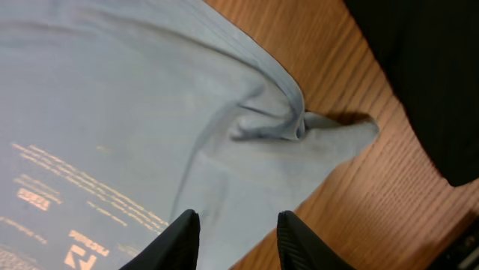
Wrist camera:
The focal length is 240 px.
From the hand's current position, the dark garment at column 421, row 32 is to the right.
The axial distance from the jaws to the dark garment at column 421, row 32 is 0.135 m.
